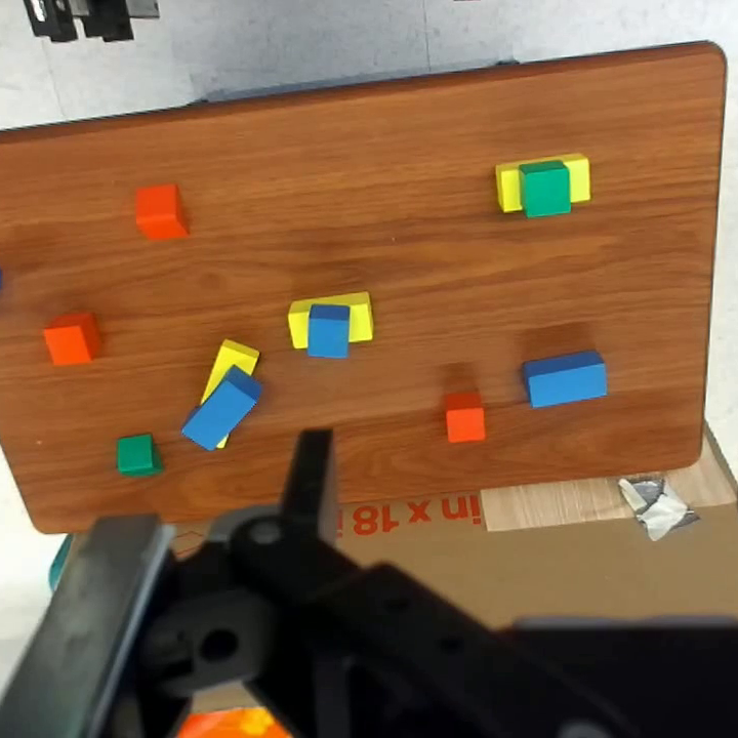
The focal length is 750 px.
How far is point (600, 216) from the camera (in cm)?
55.1
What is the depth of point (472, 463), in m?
0.646
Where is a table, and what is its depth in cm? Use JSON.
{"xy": [415, 224], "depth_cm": 55.5}
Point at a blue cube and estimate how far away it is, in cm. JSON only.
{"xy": [328, 332], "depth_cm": 52.0}
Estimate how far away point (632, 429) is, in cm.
63.1
